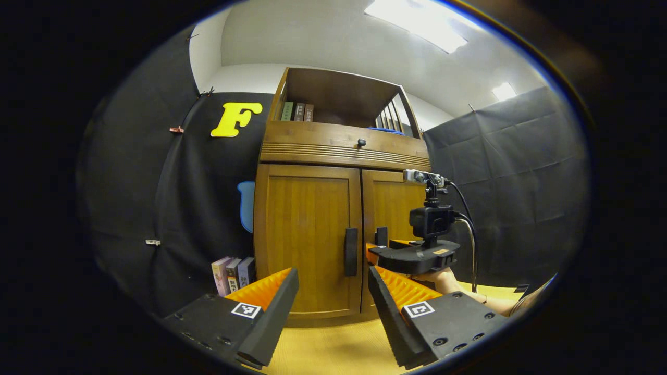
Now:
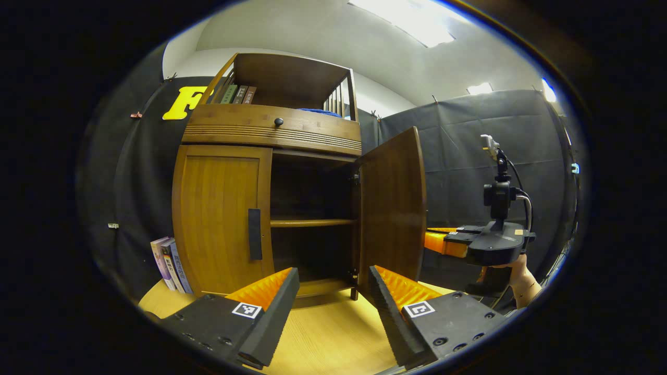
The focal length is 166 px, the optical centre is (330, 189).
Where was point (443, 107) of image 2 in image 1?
[481, 115]
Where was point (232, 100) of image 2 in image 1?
[292, 118]
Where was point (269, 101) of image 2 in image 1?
[330, 119]
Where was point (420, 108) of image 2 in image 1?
[460, 119]
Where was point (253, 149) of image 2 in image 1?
[340, 169]
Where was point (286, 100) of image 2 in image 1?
[343, 118]
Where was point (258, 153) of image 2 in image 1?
[346, 174]
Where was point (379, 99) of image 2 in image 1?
[417, 111]
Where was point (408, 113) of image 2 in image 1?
[450, 125]
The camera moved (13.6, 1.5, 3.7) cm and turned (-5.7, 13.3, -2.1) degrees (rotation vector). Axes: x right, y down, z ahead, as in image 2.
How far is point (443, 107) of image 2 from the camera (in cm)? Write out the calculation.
Same point in image 1: (481, 115)
Lens distortion: too large to triangulate
Depth ~ 90.2 cm
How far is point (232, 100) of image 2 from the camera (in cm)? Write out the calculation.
Same point in image 1: (292, 118)
Lens distortion: too large to triangulate
Depth ~ 57.7 cm
